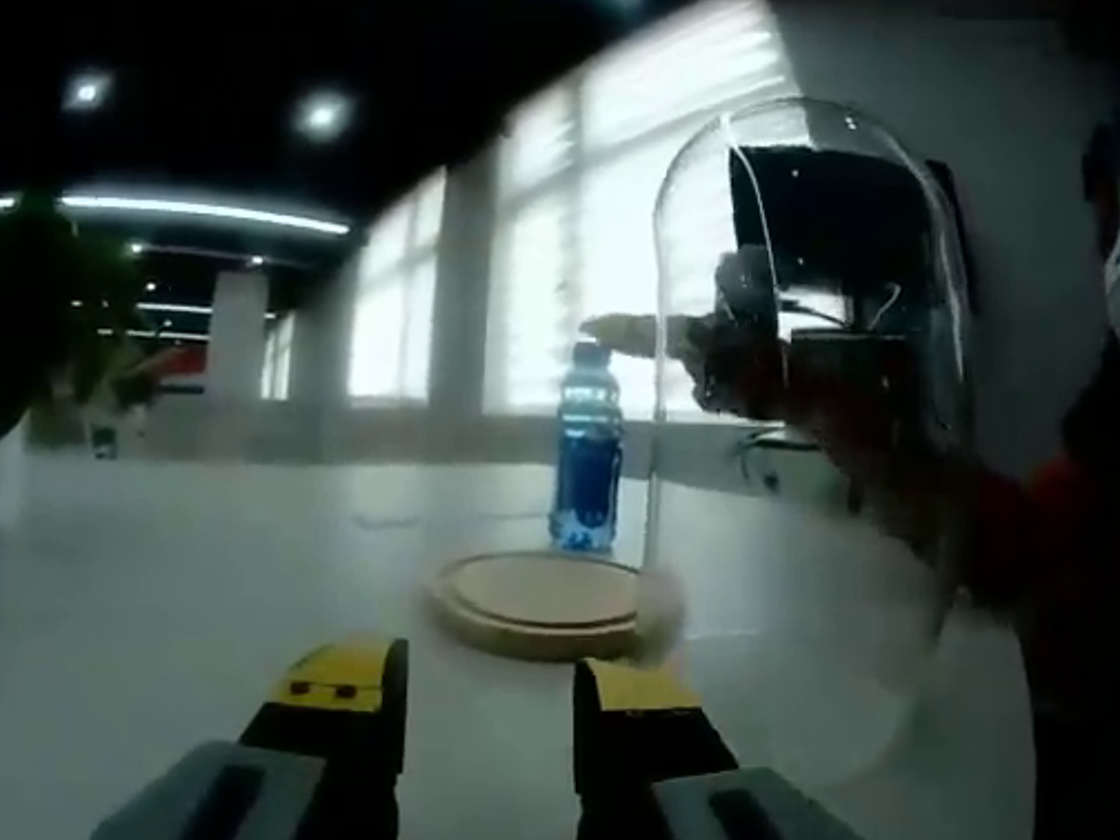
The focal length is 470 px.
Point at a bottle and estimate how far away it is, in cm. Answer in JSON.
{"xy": [590, 412], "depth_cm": 46.2}
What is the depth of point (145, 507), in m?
0.465
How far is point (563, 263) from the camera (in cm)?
216.8
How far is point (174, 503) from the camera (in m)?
0.520
